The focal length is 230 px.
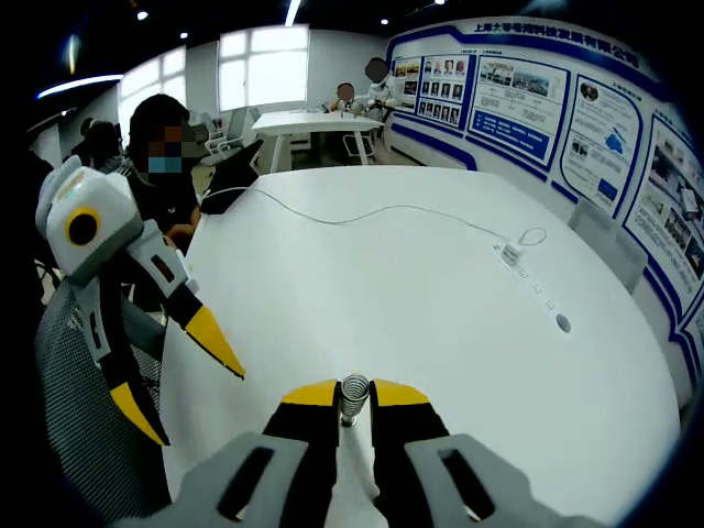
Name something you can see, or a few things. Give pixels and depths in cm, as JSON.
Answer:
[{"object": "spring", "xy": [353, 389], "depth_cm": 11.3}, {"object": "table", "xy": [286, 253], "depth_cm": 35.5}]

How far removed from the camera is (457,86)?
2.02m

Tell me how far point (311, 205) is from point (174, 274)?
0.39 meters

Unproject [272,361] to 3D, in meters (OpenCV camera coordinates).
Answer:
(-0.090, 0.096, 0.225)

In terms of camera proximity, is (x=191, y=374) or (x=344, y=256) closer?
(x=191, y=374)

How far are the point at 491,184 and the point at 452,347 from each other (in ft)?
2.57

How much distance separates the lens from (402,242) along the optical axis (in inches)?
15.70

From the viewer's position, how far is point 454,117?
229.5 cm

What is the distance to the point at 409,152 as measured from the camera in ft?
11.59

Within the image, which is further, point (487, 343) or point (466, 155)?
point (466, 155)

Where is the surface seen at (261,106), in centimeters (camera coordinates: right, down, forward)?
(-175.5, -306.3, 321.4)

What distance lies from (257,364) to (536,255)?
1.884 feet

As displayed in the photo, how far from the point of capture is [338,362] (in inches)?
9.14

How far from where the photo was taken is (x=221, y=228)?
398 mm

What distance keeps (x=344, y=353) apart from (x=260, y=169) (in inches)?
104.85

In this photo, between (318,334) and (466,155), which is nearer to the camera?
(318,334)

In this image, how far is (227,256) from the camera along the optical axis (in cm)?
34.0

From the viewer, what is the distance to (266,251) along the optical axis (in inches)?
13.97
